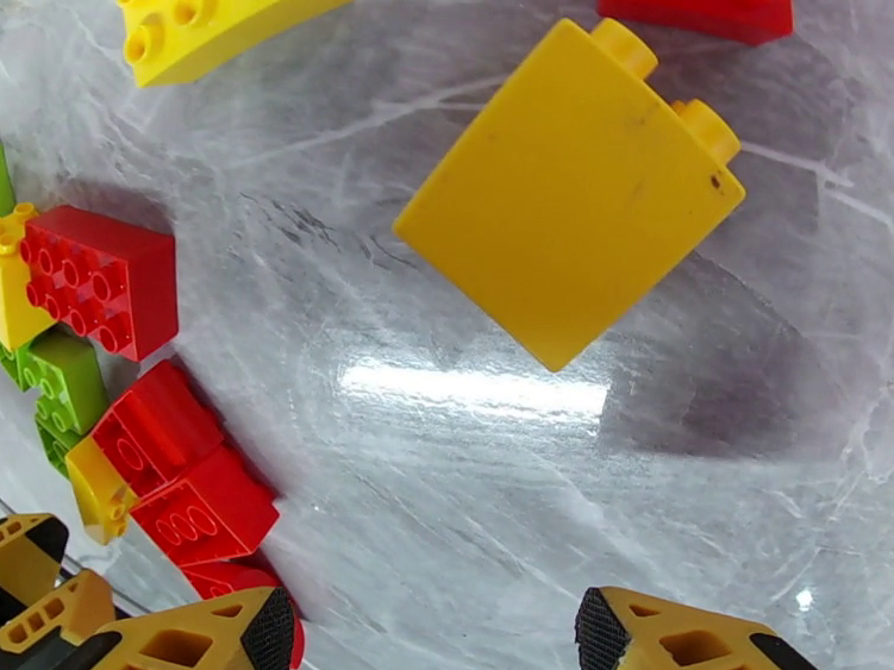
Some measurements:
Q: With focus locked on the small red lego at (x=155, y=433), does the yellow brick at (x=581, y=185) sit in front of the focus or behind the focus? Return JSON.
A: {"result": "in front of the focus"}
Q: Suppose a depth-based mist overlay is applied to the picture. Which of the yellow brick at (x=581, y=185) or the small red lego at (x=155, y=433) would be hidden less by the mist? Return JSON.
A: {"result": "the yellow brick"}
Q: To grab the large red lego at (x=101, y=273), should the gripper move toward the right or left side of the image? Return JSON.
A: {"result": "left"}
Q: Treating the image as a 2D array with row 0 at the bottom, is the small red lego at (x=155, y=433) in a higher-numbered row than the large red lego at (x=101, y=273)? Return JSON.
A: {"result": "no"}
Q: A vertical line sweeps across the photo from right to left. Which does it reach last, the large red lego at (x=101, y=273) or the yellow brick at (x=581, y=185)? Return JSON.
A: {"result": "the large red lego"}
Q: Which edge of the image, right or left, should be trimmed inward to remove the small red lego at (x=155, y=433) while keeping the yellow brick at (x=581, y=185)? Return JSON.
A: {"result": "left"}
